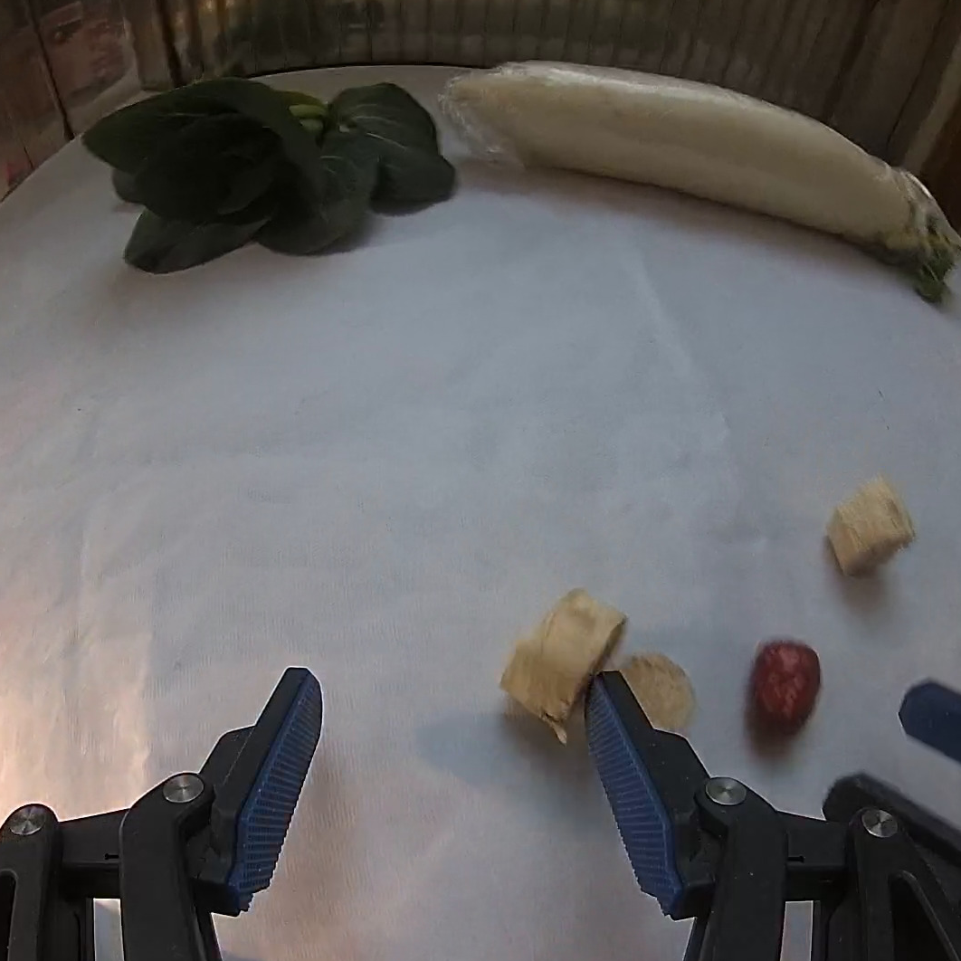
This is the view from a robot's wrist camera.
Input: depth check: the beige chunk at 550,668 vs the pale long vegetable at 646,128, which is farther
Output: pale long vegetable
